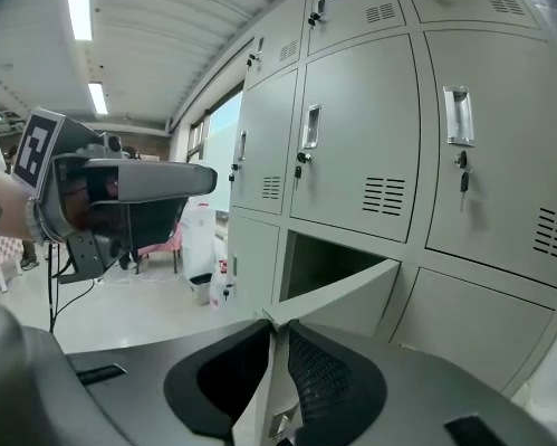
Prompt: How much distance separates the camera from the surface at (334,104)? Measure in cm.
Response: 31.4

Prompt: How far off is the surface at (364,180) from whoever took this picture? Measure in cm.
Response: 28.1

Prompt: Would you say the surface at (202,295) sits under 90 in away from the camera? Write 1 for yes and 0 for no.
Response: 1

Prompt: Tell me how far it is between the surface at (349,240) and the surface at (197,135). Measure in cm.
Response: 396.6

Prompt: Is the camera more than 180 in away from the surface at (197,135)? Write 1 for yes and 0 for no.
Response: 0

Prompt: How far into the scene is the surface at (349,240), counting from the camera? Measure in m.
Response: 0.303

